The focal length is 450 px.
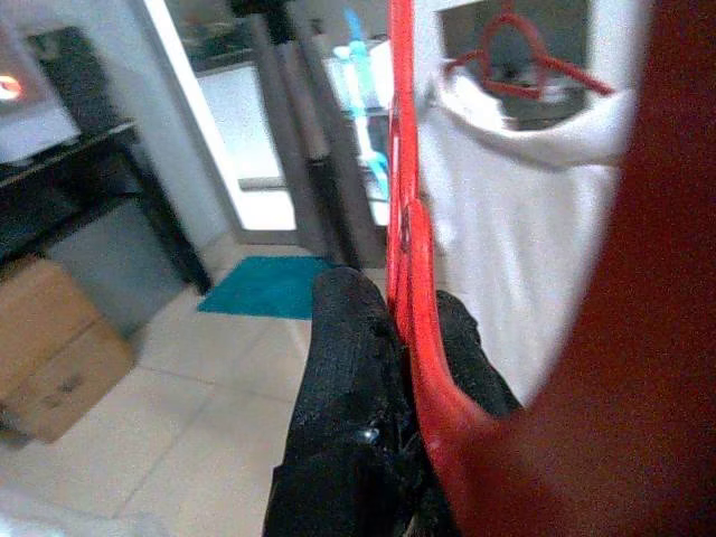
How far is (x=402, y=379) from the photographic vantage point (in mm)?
71

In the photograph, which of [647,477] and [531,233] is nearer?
[647,477]

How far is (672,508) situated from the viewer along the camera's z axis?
0.066m

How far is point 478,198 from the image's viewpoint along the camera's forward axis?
18.49 inches

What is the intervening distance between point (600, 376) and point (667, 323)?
0.039 feet

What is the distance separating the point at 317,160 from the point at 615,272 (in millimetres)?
425

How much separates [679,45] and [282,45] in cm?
40.0

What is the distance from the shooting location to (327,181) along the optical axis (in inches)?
18.99

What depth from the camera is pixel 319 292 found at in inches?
3.54

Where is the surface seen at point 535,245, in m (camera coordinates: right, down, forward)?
(0.161, -0.017, 0.413)

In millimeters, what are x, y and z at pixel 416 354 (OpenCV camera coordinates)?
(9, 14, 71)

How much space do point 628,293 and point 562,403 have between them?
0.76 inches

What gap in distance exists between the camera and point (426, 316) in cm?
7.2

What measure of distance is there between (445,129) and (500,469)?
0.449 meters

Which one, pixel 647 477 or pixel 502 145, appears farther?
pixel 502 145

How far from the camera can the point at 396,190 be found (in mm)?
100

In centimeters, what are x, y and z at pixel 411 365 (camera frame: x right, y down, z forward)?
(0.8, 1.6, 7.2)

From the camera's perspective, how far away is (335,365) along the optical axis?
66 millimetres

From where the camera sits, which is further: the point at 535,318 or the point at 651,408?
the point at 535,318

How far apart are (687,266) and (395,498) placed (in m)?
0.052

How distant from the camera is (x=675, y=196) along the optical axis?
6.3 centimetres
